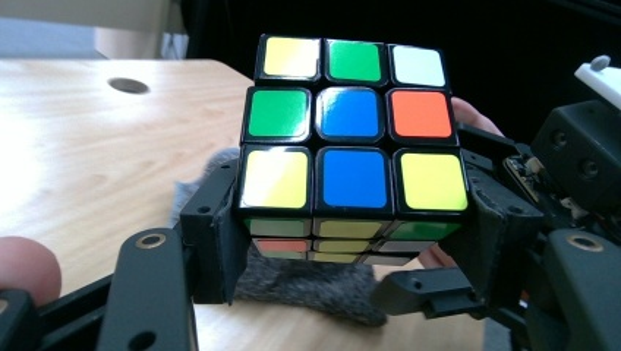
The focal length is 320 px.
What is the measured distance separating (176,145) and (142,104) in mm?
99

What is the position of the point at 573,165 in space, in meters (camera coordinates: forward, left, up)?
(0.151, -0.126, 0.005)

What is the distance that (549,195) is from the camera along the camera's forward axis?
16.0 centimetres

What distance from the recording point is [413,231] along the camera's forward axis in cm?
8.5

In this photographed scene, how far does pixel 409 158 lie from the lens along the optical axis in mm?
83

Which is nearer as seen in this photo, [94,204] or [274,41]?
[274,41]

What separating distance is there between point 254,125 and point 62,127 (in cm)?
32.6

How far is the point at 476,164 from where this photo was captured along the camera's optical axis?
6.58 inches

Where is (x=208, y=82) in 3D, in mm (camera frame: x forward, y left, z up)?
(546, 174, 160)

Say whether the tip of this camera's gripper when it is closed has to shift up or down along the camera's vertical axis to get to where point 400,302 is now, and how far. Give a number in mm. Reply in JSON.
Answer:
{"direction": "down", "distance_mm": 47}

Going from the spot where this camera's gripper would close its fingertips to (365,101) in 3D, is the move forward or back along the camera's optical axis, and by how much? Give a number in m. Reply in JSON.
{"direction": "back", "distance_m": 0.021}

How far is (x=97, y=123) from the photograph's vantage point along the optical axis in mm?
342

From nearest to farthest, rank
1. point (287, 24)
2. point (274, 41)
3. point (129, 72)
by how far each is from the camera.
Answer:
point (274, 41) → point (129, 72) → point (287, 24)

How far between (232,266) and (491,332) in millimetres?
313

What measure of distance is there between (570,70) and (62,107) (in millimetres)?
1210

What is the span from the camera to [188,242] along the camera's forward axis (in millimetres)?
73

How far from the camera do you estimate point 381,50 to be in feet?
0.32

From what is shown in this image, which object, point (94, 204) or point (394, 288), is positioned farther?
point (94, 204)

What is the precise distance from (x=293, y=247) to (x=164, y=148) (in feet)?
0.97

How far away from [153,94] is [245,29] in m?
1.10

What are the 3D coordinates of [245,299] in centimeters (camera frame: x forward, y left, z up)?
(23.5, 4.8, -9.1)

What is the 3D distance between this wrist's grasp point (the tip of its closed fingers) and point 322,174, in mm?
30

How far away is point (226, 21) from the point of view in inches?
56.03

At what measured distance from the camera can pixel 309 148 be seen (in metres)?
0.09

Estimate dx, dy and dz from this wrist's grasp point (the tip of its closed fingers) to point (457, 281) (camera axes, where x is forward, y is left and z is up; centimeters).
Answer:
(1.4, -4.9, -4.0)

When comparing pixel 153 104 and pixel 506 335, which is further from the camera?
pixel 153 104

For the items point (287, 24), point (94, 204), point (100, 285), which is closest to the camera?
point (100, 285)
